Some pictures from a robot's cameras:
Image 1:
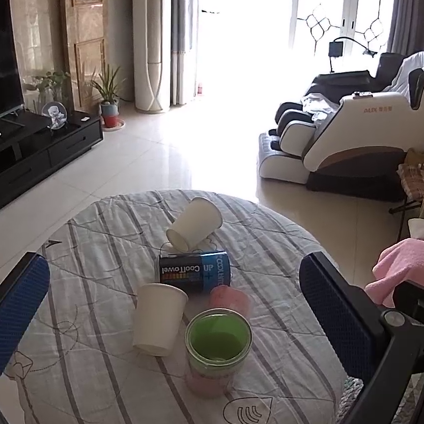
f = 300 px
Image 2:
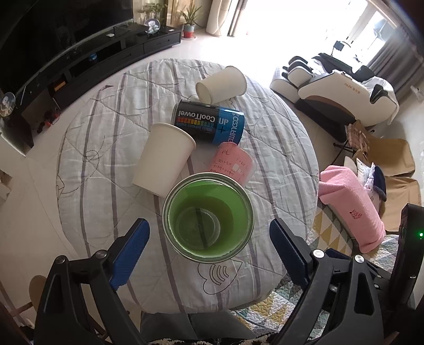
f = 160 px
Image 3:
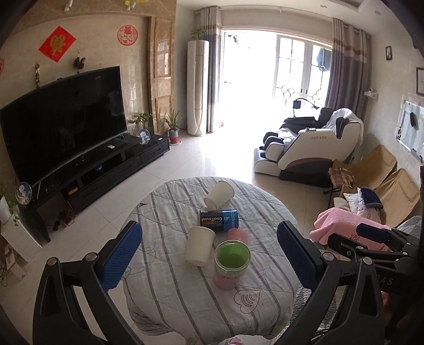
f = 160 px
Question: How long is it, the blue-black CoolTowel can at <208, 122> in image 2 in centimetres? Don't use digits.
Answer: eleven centimetres

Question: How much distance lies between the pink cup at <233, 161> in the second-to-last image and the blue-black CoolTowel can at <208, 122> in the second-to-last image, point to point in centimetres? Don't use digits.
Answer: seven centimetres

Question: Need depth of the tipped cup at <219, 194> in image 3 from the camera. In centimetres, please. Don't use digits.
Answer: fifty-two centimetres

